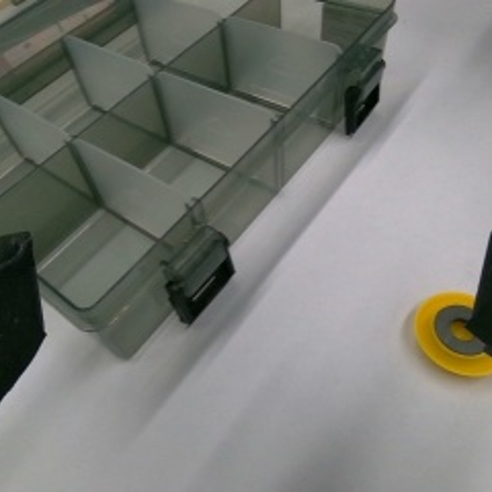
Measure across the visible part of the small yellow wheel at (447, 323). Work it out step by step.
Real size: about 2.7 cm
Opposite edges: (437, 296), (467, 375)
Apparent size = sqrt((467 - 437)^2 + (375 - 296)^2) = 85 px
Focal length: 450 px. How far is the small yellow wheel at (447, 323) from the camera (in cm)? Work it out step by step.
Depth = focal length * real size / apparent size = 450 * 2.7 / 85 = 14.3 cm
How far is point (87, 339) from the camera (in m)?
0.168
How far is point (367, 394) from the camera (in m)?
0.144
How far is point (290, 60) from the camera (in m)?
0.204
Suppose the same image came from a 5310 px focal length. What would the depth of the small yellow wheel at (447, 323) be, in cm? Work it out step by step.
Depth = focal length * real size / apparent size = 5310 * 2.7 / 85 = 168.7 cm
